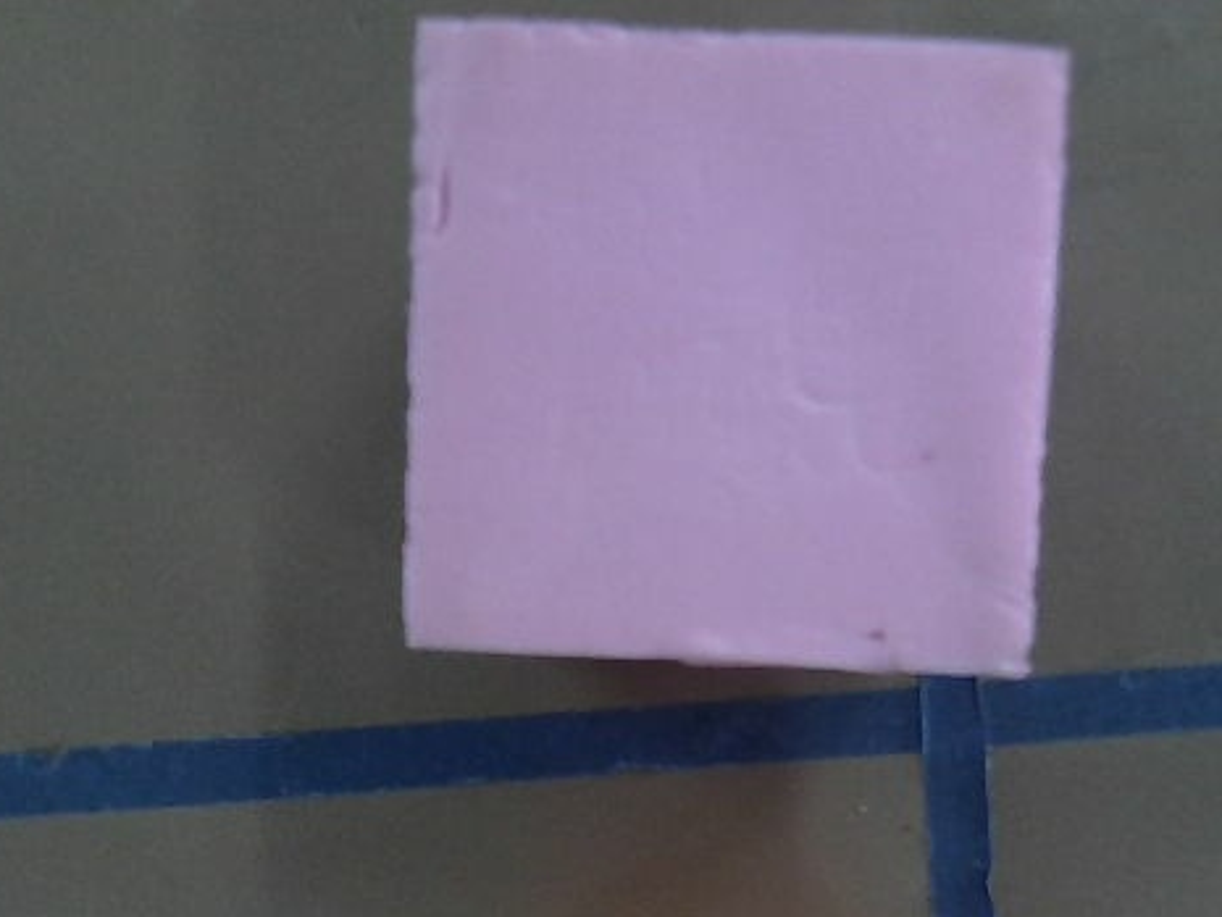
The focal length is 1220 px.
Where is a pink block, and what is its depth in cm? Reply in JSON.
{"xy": [739, 274], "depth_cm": 11.6}
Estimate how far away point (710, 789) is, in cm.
17.9
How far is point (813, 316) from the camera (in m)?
0.117
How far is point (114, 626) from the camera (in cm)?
17.6
